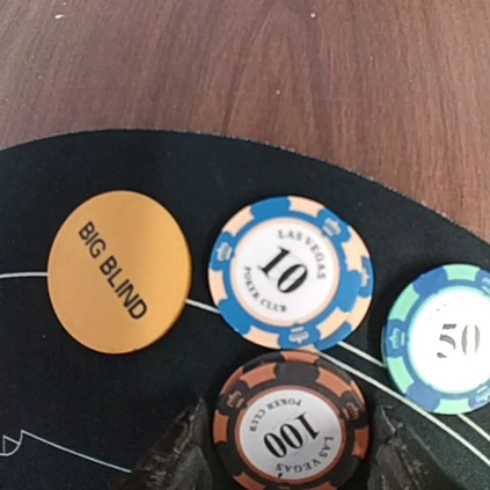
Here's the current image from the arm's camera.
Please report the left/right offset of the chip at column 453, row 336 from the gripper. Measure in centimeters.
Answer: 4.3 cm right
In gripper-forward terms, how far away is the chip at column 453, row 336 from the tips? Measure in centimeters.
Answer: Roughly 0.9 cm
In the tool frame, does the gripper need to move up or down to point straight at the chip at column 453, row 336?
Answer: Up
